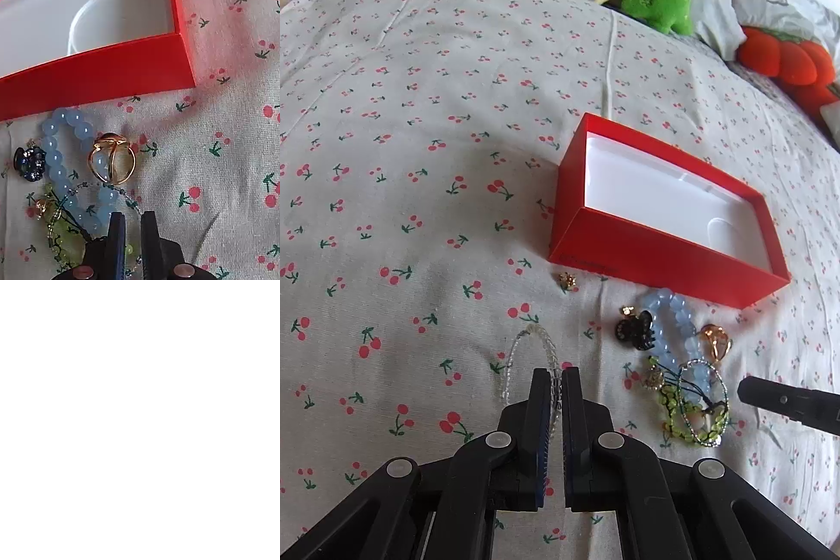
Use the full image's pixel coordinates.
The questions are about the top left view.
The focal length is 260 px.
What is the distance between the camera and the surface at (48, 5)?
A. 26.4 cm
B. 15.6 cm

B

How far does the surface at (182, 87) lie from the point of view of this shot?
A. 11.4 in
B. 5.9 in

B

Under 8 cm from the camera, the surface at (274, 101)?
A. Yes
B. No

B

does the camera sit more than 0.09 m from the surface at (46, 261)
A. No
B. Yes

B

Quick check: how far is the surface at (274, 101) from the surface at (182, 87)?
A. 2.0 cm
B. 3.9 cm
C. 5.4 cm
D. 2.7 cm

C

